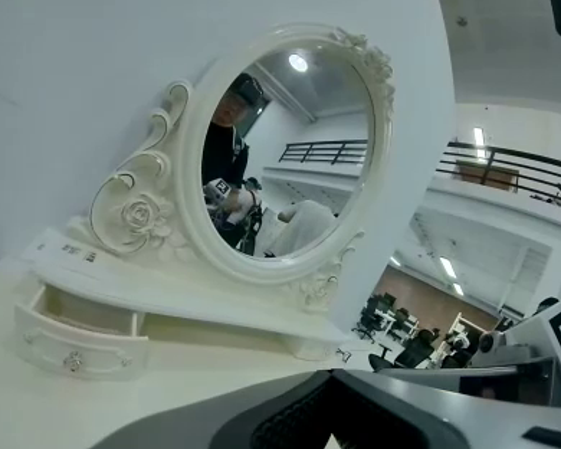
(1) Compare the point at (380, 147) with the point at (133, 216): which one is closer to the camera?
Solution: the point at (133, 216)
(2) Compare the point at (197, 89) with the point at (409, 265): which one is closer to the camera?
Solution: the point at (197, 89)
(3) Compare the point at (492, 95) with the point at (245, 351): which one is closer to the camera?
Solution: the point at (245, 351)
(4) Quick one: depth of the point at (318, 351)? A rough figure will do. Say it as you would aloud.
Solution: fifty-four centimetres
